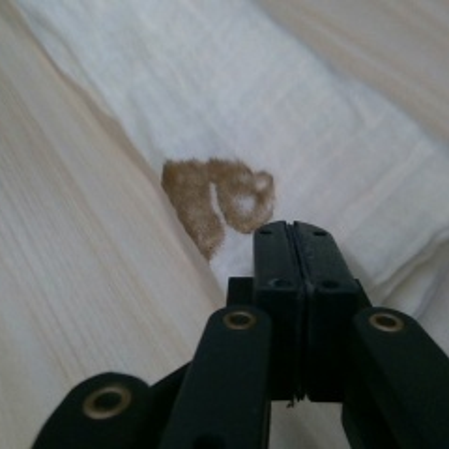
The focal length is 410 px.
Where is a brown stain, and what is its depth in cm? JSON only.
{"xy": [221, 197], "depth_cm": 12.5}
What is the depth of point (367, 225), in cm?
10.4
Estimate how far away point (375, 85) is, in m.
0.15
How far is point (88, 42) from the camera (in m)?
0.18
